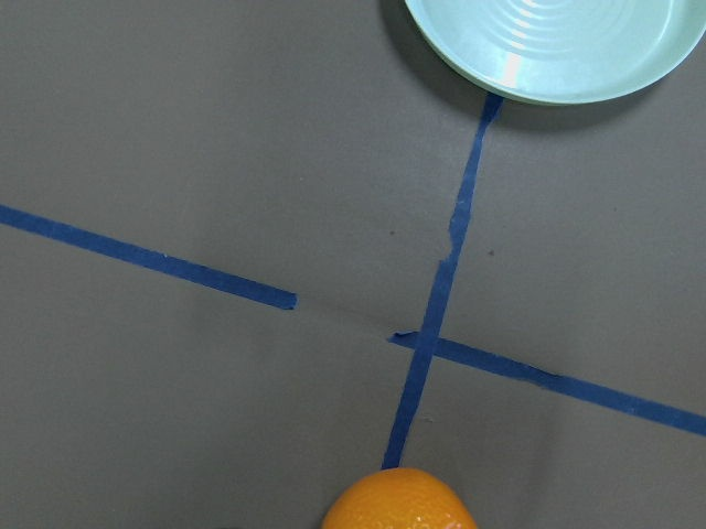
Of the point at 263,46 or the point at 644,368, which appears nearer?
the point at 644,368

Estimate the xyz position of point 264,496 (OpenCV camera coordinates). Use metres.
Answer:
(-0.045, 0.117, 0.256)

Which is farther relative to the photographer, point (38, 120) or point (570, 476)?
point (38, 120)

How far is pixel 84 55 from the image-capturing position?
0.29 m

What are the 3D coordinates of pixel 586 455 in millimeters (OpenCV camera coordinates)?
(118, 99, 260)

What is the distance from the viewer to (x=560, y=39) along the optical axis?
0.949ft

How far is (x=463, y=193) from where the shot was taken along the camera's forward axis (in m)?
0.28

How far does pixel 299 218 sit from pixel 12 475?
196 mm

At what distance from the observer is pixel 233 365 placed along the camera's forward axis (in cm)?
26.6

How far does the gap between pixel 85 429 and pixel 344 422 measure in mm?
133

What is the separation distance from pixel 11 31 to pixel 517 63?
0.956 ft

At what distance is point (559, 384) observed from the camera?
0.27 meters

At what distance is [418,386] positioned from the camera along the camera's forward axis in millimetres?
265

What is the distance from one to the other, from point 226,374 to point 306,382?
4.2 cm

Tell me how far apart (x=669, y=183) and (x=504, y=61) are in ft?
0.37

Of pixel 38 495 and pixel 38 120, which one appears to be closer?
pixel 38 495

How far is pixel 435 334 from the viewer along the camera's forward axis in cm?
26.9

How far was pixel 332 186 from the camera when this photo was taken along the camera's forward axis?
28.1 cm

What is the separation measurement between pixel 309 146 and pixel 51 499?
226mm

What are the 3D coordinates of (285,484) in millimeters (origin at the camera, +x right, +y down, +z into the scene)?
(-35, 112, 257)

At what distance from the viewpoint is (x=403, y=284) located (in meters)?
0.27
